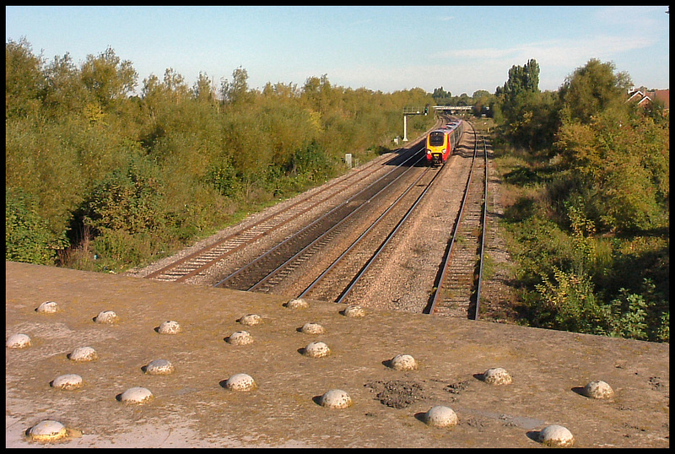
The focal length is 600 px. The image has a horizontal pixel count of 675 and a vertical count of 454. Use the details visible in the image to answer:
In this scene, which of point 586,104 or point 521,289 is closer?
point 521,289

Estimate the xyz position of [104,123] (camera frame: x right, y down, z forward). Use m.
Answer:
(-9.03, -4.00, 23.03)

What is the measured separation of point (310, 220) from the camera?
65.6ft

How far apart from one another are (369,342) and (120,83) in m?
28.0

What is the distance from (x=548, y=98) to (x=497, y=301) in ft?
114

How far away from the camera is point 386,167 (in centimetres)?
3894

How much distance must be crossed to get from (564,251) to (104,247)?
11224 millimetres

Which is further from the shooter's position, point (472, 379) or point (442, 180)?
point (442, 180)

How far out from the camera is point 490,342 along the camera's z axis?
3961 mm

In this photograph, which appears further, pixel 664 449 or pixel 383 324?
pixel 383 324

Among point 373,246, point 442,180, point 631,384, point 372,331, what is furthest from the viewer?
point 442,180

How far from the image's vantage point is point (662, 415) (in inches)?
115

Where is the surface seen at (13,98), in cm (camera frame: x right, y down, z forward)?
(-1178, -467, 2161)

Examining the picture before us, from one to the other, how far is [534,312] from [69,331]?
8.85 metres

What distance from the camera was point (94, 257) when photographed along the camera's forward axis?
14281 mm

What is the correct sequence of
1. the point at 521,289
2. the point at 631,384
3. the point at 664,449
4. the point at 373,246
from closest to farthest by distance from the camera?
the point at 664,449
the point at 631,384
the point at 521,289
the point at 373,246

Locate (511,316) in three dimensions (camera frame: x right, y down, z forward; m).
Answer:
(3.18, 1.64, 10.85)

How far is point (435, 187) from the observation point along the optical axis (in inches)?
1102

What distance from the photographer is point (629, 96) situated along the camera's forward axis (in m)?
33.7

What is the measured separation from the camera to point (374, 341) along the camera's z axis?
4039mm

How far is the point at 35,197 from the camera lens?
13.6 metres

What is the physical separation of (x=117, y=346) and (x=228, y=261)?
10622mm

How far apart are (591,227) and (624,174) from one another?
172 centimetres
